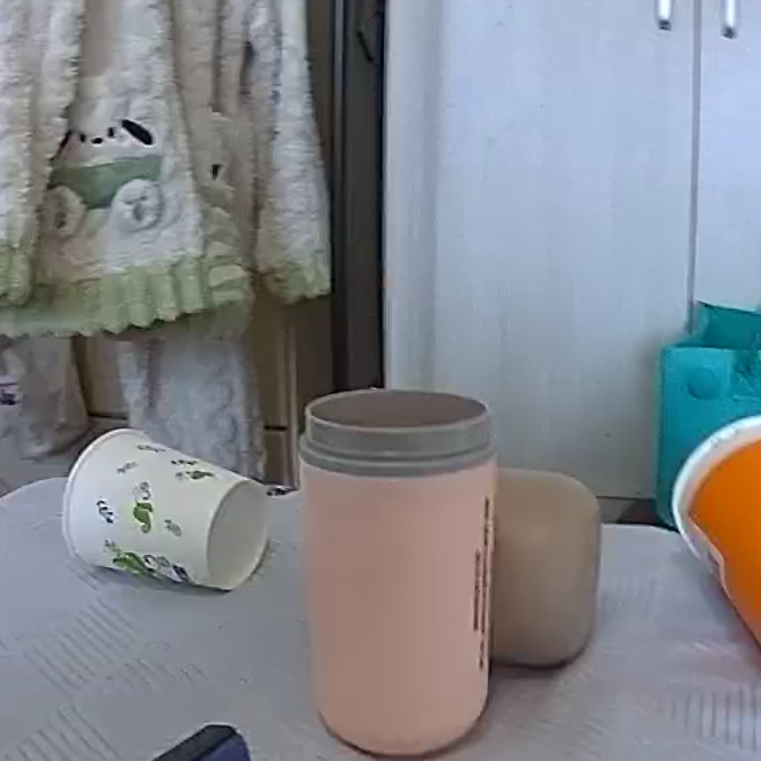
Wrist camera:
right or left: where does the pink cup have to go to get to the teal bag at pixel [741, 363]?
Right
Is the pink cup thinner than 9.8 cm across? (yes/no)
Yes
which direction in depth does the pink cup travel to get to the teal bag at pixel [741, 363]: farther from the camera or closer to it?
Farther
